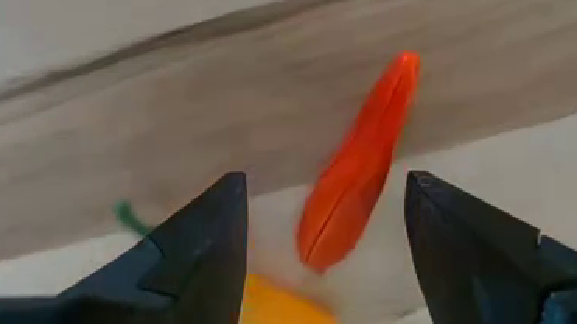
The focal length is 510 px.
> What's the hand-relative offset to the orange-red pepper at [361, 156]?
right by 0.5 cm / up by 0.7 cm / forward by 0.2 cm
